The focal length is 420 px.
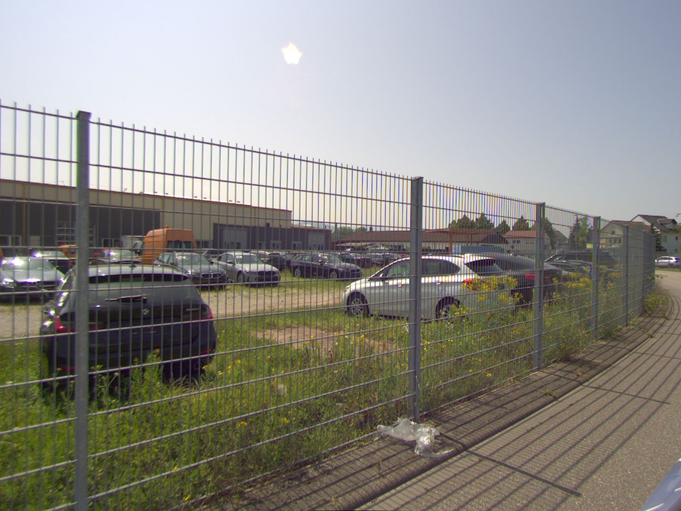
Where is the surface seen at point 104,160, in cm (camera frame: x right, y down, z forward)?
(-119, -46, 217)

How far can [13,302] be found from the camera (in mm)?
1911

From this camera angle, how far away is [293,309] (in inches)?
448

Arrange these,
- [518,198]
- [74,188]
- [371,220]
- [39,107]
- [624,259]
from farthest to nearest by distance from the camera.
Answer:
1. [74,188]
2. [624,259]
3. [518,198]
4. [371,220]
5. [39,107]

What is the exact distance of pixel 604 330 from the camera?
7.43m

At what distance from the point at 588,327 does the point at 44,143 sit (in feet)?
27.1

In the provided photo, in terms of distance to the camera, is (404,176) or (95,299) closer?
(95,299)

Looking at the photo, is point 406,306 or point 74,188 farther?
point 74,188

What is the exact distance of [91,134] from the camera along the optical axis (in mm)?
2088

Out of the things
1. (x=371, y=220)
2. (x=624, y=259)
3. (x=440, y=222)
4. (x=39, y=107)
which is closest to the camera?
(x=39, y=107)

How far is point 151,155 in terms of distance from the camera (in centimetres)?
228

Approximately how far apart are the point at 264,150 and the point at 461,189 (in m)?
2.32

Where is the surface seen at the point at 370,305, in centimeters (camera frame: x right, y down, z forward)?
(73, 118, 1032)

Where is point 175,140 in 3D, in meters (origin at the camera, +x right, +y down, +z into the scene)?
(-0.90, -0.60, 2.33)

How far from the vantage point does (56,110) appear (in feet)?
6.48

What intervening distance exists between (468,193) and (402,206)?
39.8 inches

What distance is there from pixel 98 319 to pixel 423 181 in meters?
3.45

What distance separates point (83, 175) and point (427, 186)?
2717 mm

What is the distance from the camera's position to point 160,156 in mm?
2312

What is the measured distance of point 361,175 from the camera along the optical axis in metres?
3.22

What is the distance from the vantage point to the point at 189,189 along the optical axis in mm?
2410

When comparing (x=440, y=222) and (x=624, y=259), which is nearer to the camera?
(x=440, y=222)

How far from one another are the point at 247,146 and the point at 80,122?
0.86 meters
